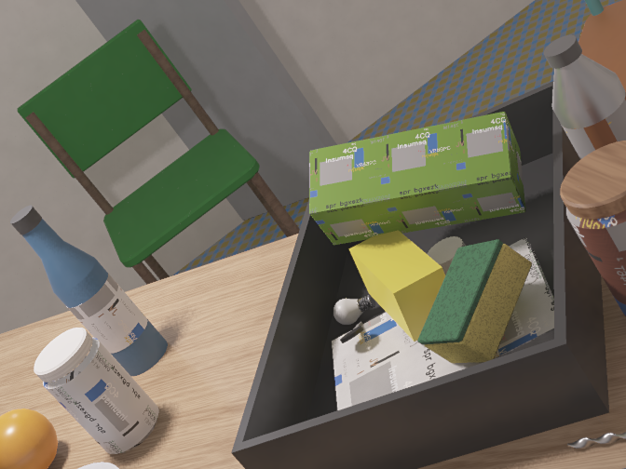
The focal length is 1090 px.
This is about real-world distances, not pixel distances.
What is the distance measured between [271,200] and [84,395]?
5.857 ft

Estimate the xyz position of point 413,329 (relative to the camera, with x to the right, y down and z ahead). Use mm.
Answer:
(88, 84, 966)

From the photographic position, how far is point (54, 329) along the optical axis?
5.011 feet

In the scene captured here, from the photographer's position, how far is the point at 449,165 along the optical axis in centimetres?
99.3

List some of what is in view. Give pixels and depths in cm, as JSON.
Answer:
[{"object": "box", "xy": [417, 180], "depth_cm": 99.8}, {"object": "bottle", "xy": [93, 296], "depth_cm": 122.9}, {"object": "sponge", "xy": [475, 302], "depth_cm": 87.7}]

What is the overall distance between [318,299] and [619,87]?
0.370m

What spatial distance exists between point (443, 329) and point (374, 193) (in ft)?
0.568

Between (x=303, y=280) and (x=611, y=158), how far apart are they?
0.383 metres

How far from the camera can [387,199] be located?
1001 millimetres

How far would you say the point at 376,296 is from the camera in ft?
3.420

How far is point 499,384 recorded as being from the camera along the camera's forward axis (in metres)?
0.814

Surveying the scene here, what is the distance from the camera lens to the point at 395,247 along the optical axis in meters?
1.024

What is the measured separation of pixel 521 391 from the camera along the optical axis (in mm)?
814

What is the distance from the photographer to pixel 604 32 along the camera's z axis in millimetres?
2298

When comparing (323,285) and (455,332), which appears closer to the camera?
(455,332)

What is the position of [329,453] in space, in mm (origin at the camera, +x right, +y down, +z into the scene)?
(13, 179, 891)

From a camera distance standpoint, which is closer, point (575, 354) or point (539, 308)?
point (575, 354)
